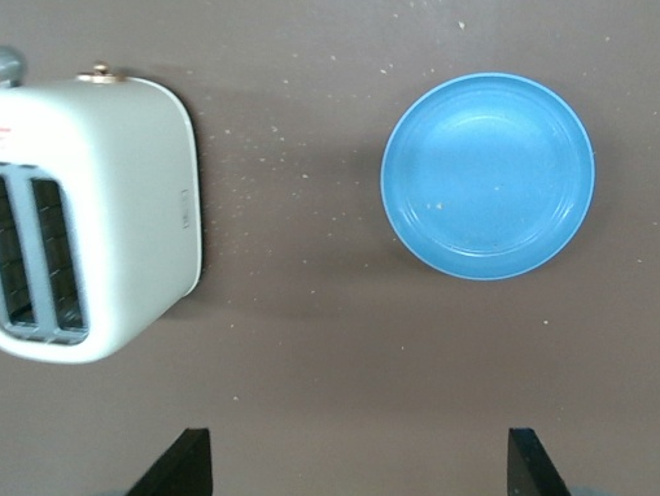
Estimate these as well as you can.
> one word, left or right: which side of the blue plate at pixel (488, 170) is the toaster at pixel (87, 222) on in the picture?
left
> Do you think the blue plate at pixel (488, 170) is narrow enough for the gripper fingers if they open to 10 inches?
yes
